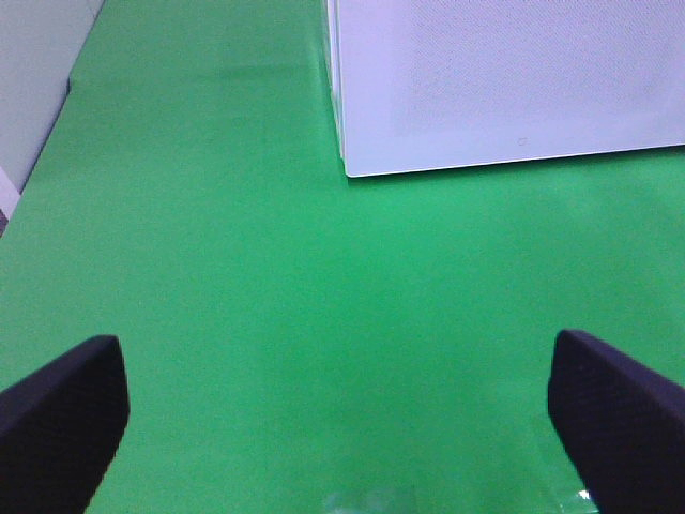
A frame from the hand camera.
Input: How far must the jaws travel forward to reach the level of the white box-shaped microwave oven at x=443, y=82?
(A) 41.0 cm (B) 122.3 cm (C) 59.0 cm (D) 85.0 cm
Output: (A)
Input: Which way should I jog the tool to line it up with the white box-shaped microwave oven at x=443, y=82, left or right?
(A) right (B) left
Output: (A)
